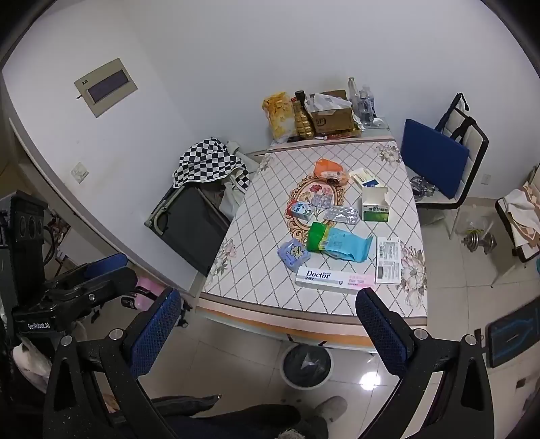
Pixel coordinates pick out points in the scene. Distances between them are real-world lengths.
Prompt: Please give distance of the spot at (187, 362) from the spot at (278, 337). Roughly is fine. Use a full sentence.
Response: The segment joining the spot at (187, 362) and the spot at (278, 337) has a length of 113 cm.

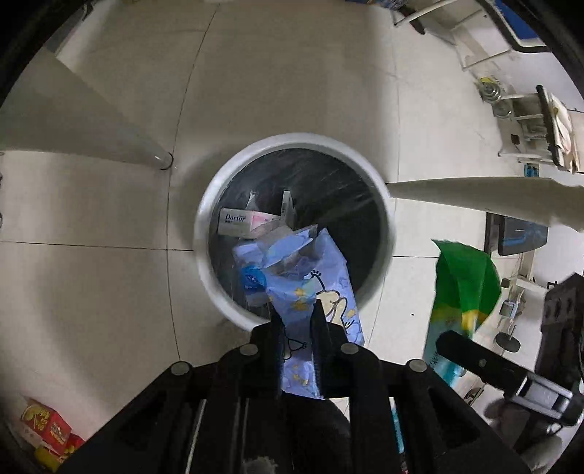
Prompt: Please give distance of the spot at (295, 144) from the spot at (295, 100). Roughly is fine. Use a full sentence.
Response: The segment joining the spot at (295, 144) and the spot at (295, 100) has a length of 32 cm.

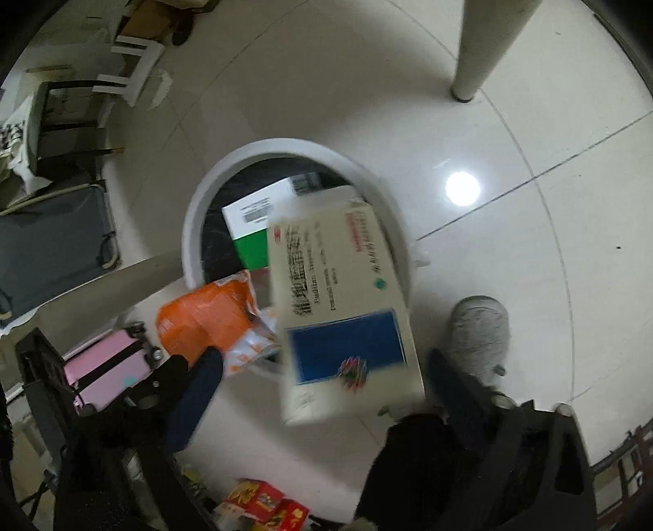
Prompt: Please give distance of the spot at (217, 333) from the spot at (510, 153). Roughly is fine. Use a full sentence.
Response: The segment joining the spot at (217, 333) and the spot at (510, 153) has a length of 47 cm.

